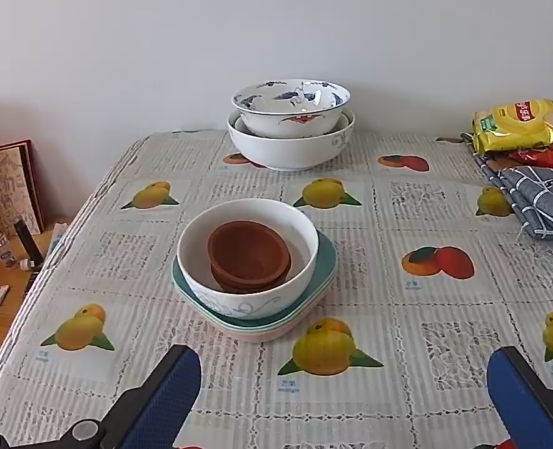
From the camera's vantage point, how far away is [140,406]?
0.276ft

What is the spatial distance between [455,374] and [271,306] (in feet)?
0.547

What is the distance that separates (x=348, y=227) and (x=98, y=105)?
568 mm

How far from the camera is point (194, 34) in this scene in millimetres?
620

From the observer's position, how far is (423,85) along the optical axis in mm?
639

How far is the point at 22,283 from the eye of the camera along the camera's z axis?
2.155 ft

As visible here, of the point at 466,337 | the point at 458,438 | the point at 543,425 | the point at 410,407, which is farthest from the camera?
the point at 466,337

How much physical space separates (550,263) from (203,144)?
57.3 cm

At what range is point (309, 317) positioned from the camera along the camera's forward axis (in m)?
0.353

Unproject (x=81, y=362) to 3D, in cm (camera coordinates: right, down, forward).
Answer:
(-19.0, 12.4, 31.4)

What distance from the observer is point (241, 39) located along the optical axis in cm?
62.2

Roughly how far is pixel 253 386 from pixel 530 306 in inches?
11.51

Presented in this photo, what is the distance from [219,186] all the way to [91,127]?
15.17 inches

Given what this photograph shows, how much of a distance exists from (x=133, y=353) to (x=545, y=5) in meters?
0.847

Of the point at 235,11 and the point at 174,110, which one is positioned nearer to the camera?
the point at 235,11

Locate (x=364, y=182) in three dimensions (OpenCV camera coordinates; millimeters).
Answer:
(120, -58, 520)

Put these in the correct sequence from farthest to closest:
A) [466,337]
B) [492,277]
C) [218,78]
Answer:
1. [218,78]
2. [492,277]
3. [466,337]

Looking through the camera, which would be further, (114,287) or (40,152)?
(40,152)

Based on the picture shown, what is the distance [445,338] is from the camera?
1.038 ft

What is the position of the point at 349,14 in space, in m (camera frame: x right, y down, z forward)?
(0.110, -0.362, 0.583)

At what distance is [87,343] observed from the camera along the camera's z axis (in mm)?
333

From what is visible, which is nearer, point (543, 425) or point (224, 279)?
point (543, 425)

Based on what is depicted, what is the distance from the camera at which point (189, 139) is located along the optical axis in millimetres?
684
